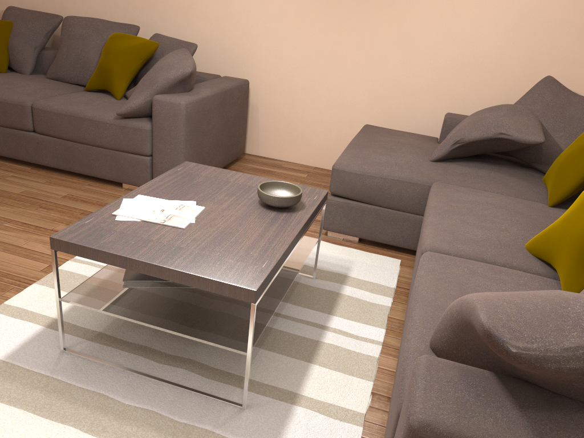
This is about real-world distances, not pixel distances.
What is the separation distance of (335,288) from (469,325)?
170 centimetres

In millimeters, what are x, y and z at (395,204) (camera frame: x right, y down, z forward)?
(665, -93, 3251)

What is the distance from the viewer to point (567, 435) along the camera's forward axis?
103 centimetres

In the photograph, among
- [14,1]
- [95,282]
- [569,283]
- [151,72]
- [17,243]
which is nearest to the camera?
[569,283]

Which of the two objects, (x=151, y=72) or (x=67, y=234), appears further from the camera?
(x=151, y=72)

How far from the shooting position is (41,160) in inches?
157

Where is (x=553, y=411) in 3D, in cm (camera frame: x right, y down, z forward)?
(56, 42, 109)

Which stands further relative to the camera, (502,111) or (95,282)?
(502,111)

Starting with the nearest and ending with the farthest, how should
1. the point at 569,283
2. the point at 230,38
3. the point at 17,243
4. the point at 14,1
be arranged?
the point at 569,283, the point at 17,243, the point at 230,38, the point at 14,1

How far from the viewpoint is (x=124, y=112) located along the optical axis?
358 cm

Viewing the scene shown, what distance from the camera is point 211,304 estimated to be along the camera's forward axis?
84.9 inches

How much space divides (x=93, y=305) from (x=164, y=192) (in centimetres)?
66

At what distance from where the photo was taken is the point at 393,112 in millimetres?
4494

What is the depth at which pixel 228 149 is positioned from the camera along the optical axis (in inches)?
173

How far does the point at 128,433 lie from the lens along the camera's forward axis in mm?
1828

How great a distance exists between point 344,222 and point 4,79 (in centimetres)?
314

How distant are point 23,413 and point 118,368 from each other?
0.38 meters

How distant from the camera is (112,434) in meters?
1.82

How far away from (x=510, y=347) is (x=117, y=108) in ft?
11.6

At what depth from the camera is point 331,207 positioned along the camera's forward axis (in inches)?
134

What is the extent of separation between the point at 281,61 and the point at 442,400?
400 centimetres

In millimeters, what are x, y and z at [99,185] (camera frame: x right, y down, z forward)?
(-1485, -257, 3903)
